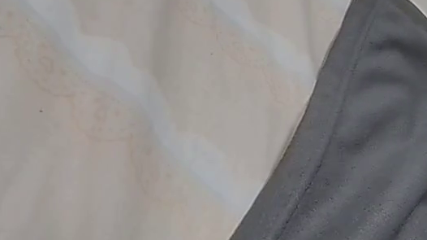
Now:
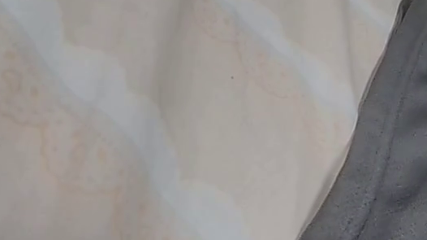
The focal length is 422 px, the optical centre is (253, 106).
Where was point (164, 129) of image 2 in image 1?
[161, 94]
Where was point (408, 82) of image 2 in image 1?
[361, 50]
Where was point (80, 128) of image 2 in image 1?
[100, 96]
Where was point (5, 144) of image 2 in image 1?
[46, 110]
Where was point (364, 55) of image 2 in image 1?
[322, 30]
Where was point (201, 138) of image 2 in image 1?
[190, 100]
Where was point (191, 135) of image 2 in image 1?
[182, 98]
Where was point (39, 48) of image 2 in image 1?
[63, 39]
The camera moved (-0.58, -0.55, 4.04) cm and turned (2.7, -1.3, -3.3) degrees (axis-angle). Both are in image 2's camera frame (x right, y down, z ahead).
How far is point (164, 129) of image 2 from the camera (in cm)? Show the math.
In image 1: (161, 94)
Lens distortion: small
Corrected for the turn = (161, 94) rotated by (-2.7, 1.3, 3.3) degrees = (171, 109)
Disparity in y = 109 - 129 = -20 px
Pixels from centre = 109 - 106 = 3 px
Depth = (focal length * move down - pixels from centre * move ahead) / disparity = (422 * (-0.55) - 3 * 4.04) / (-20) = (-232.1 - 12.12) / (-20) = -244.22 / (-20) = 12.2 cm
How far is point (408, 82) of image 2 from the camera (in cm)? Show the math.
In image 1: (361, 50)
Lens distortion: too large to triangulate
Depth by eye ~ 19.5 cm
